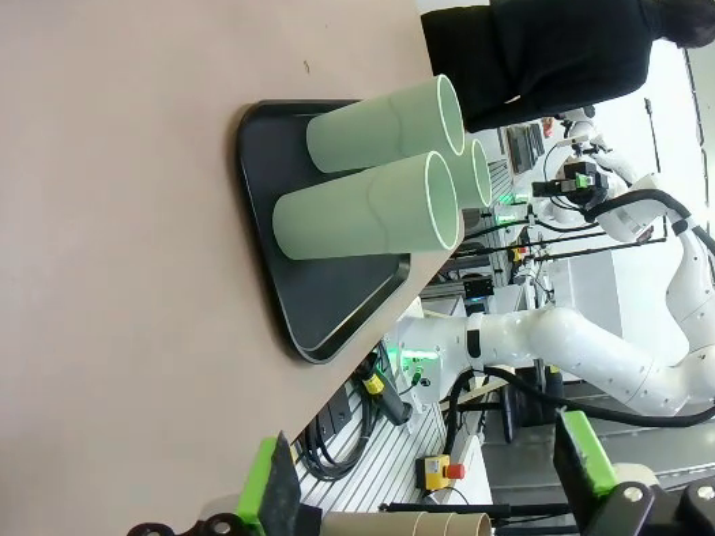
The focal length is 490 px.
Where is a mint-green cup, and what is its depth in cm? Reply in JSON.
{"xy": [411, 121], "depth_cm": 46.8}
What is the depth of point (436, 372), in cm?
101.3
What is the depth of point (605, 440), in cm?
376.0
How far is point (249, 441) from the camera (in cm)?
37.0
